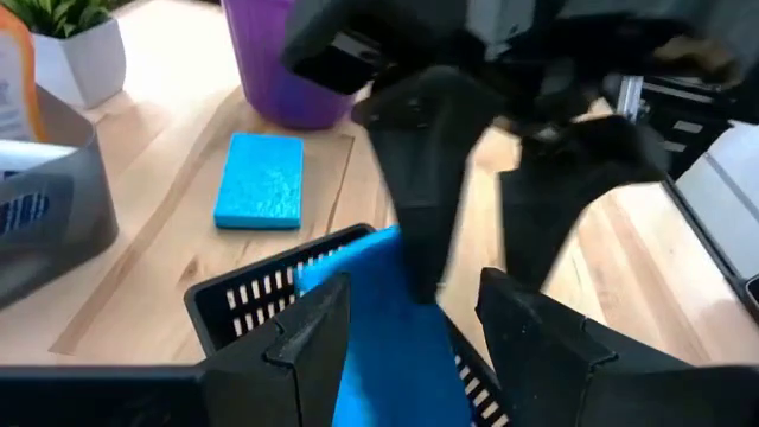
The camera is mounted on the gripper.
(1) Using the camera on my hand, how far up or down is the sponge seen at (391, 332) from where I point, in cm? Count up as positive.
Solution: -3.2
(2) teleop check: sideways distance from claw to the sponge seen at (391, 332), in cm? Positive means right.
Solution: -0.7
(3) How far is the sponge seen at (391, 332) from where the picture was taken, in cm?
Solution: 13.9
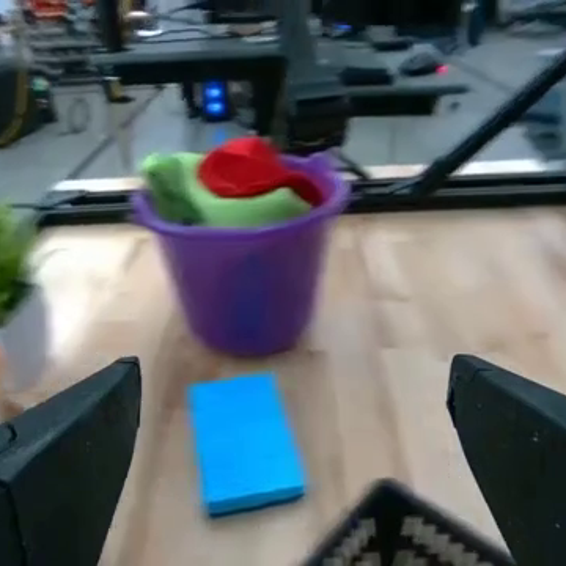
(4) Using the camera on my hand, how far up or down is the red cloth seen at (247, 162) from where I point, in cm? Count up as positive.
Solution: 1.3
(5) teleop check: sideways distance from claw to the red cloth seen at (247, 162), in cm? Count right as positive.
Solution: -1.4
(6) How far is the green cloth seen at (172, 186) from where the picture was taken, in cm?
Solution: 39.1
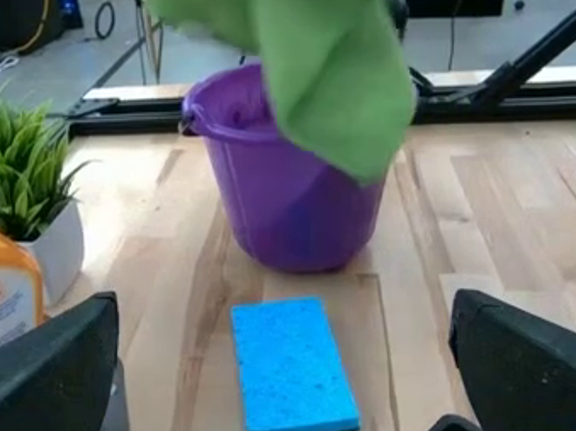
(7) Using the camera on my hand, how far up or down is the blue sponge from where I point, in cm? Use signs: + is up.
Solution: -14.3
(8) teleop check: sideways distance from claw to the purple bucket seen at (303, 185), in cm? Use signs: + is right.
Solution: 3.2
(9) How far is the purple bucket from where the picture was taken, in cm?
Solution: 36.0
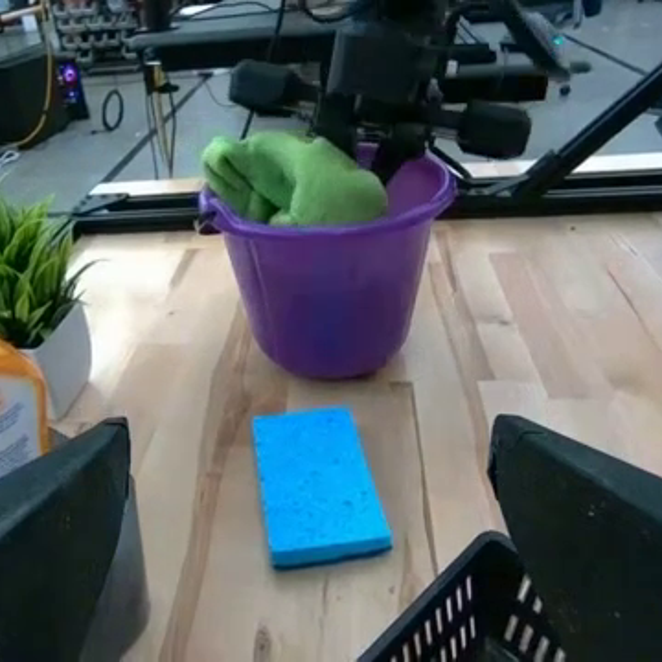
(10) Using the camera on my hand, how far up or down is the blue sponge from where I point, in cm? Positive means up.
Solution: -13.4
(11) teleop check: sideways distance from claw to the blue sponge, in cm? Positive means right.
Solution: 2.4
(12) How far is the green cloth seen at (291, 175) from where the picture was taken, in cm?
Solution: 36.5
